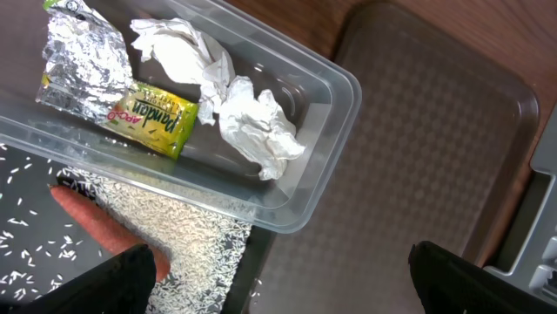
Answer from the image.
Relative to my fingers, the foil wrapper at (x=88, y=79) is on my left.
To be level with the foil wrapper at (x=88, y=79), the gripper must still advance 173 mm.
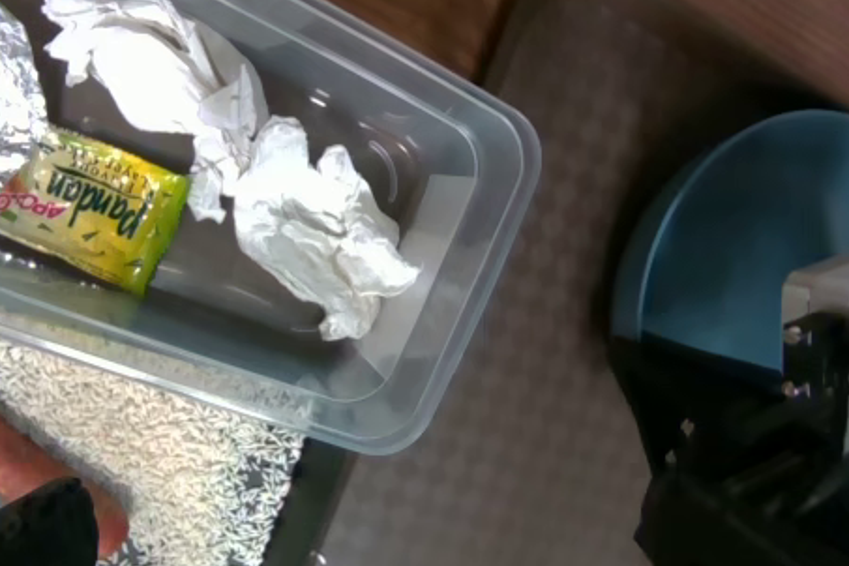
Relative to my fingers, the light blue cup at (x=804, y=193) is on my right.
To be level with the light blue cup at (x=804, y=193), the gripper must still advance 263 mm.
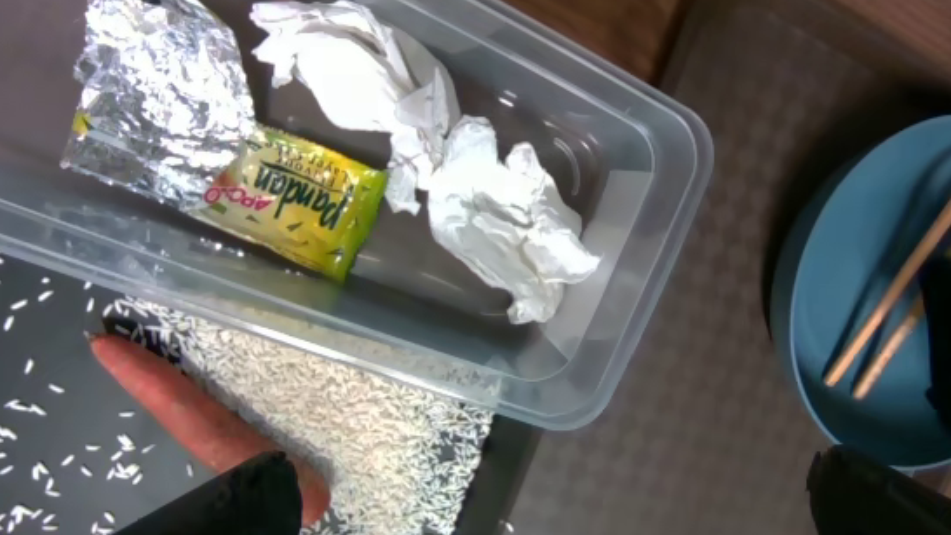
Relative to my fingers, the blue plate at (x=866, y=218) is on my right.
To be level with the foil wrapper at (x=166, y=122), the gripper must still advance 173 mm.
